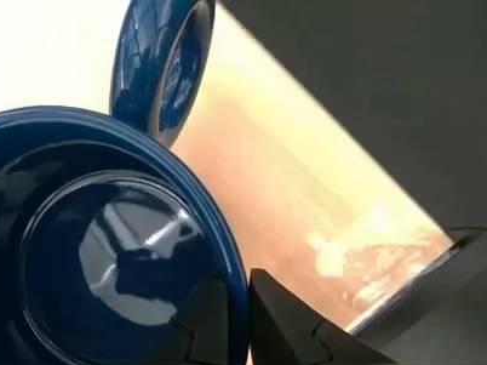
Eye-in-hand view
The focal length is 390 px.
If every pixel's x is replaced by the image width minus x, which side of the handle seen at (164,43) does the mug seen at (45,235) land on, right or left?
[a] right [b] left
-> a
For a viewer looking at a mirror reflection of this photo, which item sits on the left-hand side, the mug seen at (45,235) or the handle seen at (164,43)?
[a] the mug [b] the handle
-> b
